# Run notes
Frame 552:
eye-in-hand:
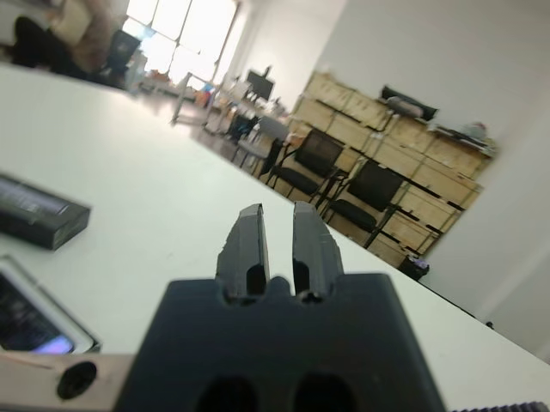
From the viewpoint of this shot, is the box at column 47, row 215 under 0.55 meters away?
yes
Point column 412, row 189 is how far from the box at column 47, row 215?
roughly 3.02 meters
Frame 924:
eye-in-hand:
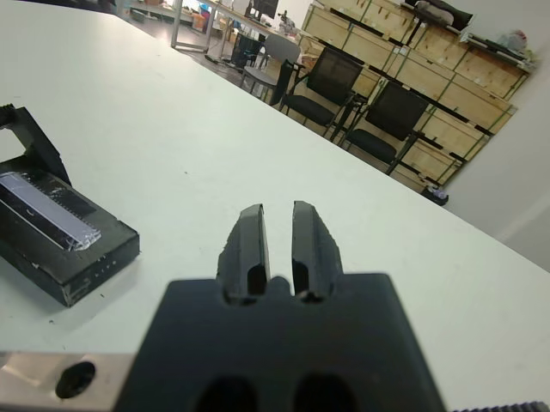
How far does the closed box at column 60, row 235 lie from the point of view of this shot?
About 0.16 meters from the camera.
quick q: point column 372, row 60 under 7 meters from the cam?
yes
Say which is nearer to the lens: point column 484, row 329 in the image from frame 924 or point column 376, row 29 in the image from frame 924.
Point column 484, row 329 in the image from frame 924.
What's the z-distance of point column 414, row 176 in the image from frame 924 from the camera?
Its depth is about 2.76 meters.
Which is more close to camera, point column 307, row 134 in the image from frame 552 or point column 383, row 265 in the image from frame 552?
Point column 383, row 265 in the image from frame 552 is the nearer one.
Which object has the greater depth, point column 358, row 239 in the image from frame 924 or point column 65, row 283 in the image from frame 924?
It's point column 358, row 239 in the image from frame 924.
